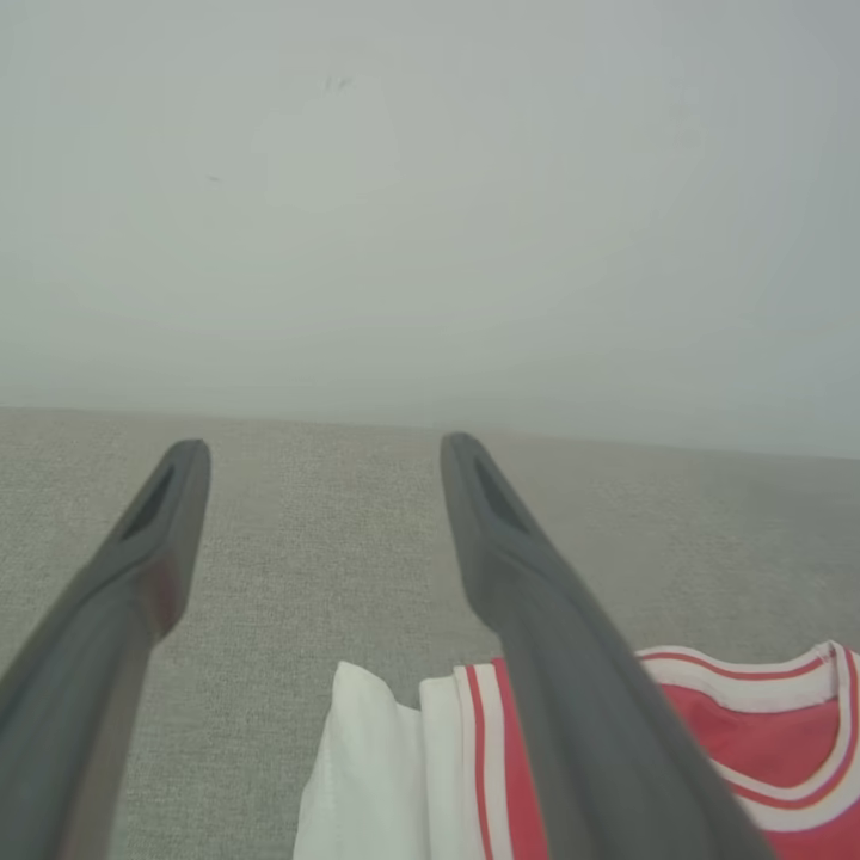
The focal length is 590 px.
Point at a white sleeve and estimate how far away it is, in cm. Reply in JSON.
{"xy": [363, 816], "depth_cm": 21.6}
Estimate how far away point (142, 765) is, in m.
0.23
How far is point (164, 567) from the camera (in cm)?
8.0
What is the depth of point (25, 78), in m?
0.50
